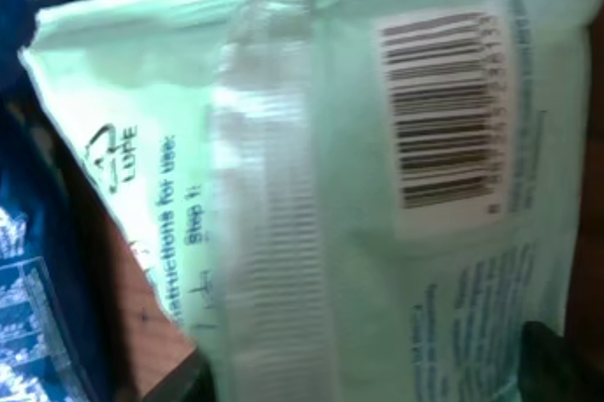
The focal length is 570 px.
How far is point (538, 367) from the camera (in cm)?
8.2
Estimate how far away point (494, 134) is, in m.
0.072
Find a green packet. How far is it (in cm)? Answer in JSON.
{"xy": [315, 106], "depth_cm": 6.8}
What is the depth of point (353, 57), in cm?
6.9
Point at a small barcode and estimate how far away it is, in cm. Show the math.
Position in the image: (443, 44)
Opposite edges: (440, 11), (468, 223)
Size in the image = √((468 − 440)² + (223 − 11)²) = 214 px
True size ≈ 2.7 cm
Depth = focal length × true size ÷ size in the image = 570 × 2.7 ÷ 214 = 7.2 cm
